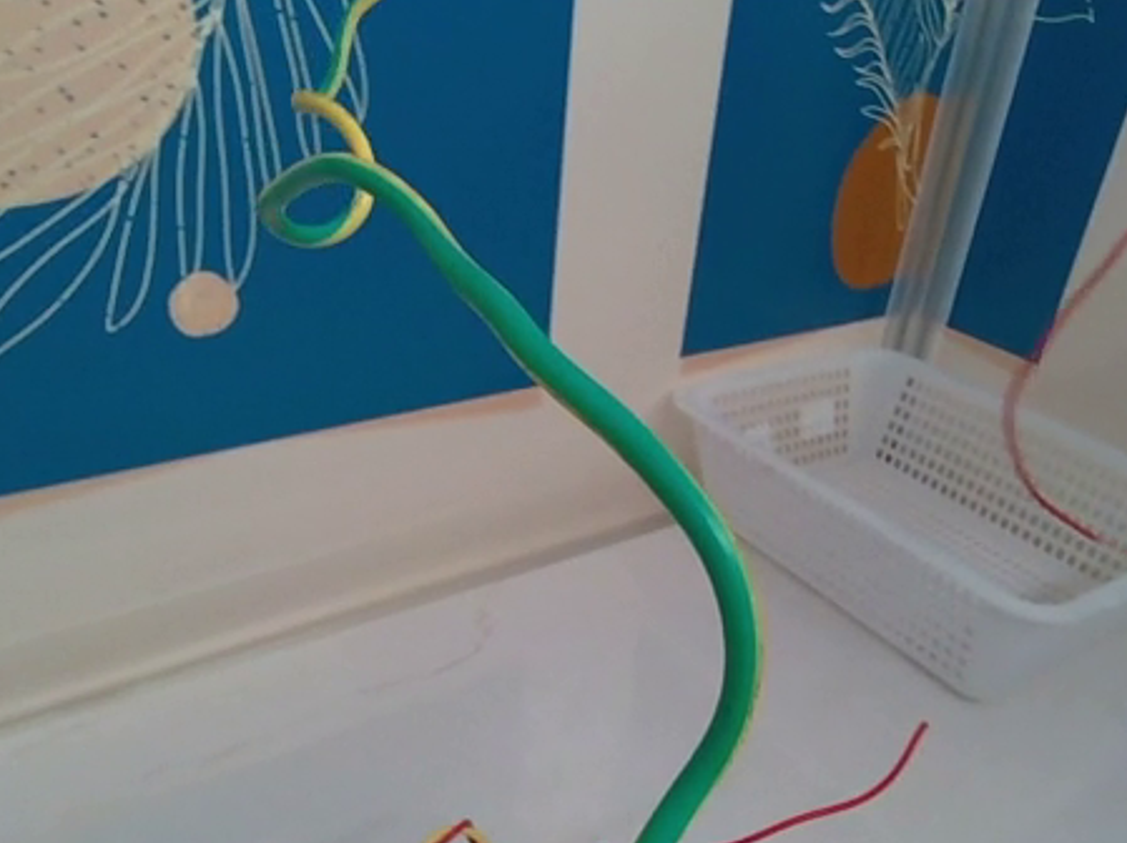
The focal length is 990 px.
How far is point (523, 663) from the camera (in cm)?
63.4
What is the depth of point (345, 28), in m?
0.50
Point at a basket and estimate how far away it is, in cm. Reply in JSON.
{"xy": [854, 462], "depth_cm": 89.8}
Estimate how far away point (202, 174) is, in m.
0.49
